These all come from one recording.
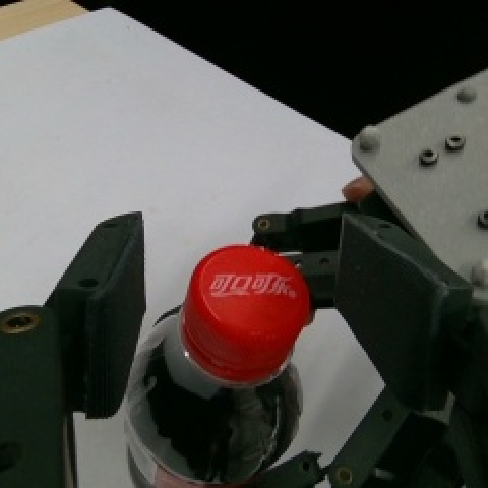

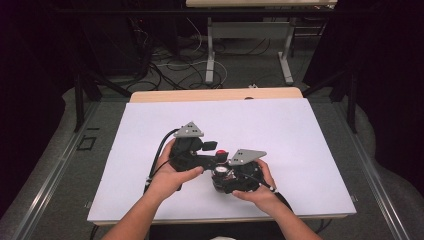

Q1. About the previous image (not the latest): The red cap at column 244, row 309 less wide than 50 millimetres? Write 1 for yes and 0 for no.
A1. 1

